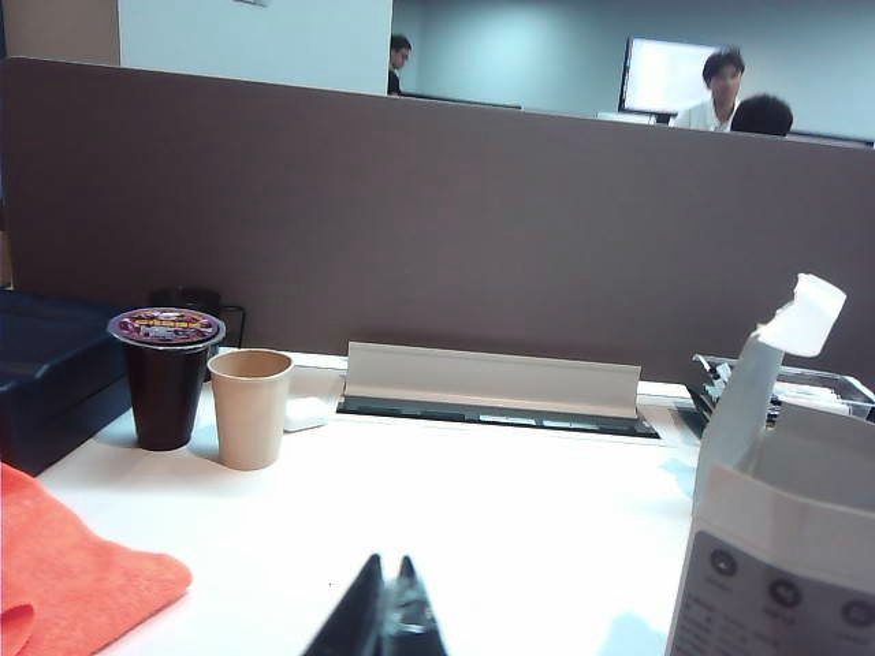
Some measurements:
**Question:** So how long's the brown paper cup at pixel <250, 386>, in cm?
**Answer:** 11.1 cm.

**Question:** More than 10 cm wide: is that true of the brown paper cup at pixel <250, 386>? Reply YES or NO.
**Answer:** NO.

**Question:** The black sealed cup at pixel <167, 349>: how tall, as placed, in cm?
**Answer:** 12.0 cm.

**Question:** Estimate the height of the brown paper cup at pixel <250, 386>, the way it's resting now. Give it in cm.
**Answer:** 9.2 cm.

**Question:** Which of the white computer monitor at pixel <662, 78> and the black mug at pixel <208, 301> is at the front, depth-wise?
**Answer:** The black mug.

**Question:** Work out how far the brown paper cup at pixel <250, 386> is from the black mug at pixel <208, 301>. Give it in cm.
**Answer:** 26.9 cm.

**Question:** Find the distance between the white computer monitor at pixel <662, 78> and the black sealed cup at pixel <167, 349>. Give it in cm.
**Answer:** 398.8 cm.

